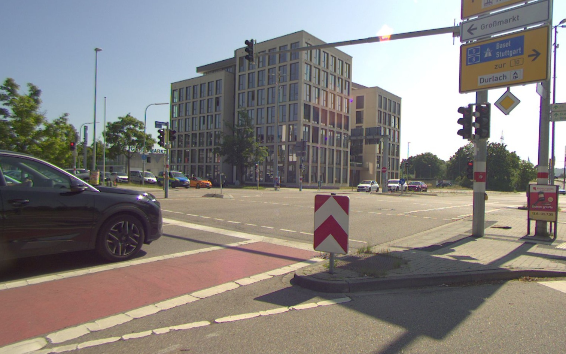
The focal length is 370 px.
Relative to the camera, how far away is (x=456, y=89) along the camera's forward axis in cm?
932

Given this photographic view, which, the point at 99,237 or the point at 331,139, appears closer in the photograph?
the point at 99,237

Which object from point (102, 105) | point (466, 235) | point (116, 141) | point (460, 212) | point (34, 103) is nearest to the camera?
point (466, 235)

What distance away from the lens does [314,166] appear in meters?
69.0

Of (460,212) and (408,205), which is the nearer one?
(460,212)

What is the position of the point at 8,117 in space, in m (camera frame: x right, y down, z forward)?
(-18.15, -3.82, 25.27)

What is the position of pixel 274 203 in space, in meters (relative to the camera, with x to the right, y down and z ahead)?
(-0.33, 1.12, 16.26)

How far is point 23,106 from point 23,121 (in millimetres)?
867

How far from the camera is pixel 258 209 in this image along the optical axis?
13707 mm

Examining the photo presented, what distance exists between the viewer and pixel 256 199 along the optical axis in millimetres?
17772

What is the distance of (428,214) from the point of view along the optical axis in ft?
42.4

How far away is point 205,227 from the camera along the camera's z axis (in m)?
9.40

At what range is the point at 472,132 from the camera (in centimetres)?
918

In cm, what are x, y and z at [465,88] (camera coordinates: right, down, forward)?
(463, -214, 916)

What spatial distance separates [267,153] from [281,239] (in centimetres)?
6194

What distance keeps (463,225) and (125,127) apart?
1647 inches

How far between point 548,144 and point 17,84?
3903 centimetres

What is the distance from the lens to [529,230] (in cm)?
898

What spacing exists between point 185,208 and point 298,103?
176 ft

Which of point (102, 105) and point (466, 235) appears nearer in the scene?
point (466, 235)

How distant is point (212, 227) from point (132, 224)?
344 cm

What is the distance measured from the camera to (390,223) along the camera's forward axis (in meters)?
10.5

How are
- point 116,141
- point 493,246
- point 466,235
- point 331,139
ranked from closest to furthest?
point 493,246
point 466,235
point 116,141
point 331,139
